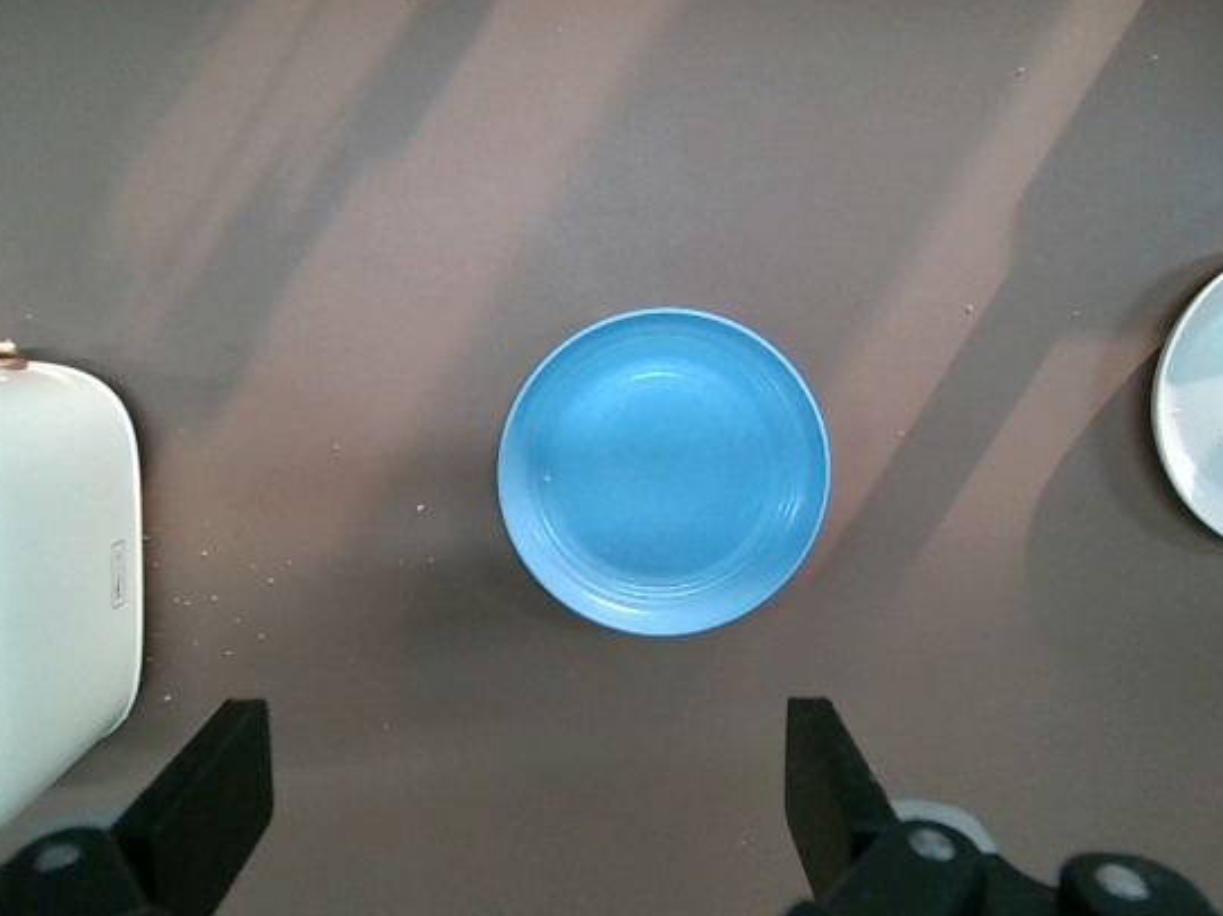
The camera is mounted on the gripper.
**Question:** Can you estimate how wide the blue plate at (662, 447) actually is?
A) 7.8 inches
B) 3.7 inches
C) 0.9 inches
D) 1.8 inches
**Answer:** A

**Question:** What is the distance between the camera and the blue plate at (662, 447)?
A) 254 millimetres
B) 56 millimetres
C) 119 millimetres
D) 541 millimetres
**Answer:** D

